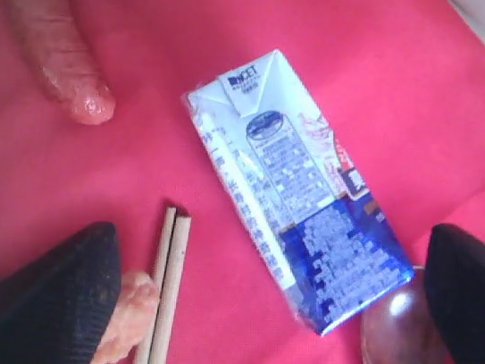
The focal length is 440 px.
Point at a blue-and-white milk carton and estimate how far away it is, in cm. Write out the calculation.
Location: (291, 186)
Edge pixels: (226, 71), (365, 307)
Span in the image = √((365 − 226)² + (307 − 71)²) = 274 px
Physical span ≈ 10.3 cm
Depth = focal length × physical span ÷ span in the image = 440 × 10.3 ÷ 274 = 16.5 cm
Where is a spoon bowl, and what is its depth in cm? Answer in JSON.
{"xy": [403, 332], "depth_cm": 19.3}
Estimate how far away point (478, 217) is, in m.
0.21
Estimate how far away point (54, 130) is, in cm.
21.2
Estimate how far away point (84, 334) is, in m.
0.09
